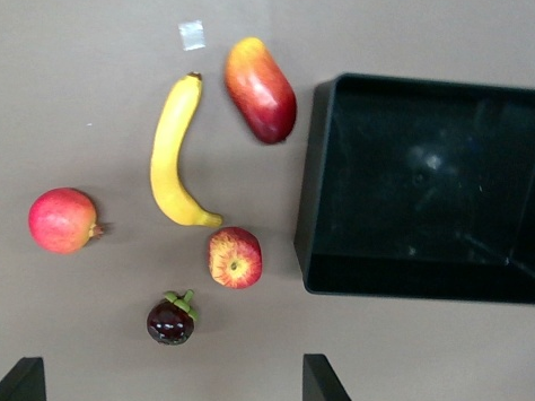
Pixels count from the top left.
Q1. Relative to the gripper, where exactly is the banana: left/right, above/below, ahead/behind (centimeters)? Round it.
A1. left by 2 cm, up by 3 cm and forward by 37 cm

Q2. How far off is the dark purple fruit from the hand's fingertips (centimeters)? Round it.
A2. 40 cm

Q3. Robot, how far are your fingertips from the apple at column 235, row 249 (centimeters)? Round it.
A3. 36 cm

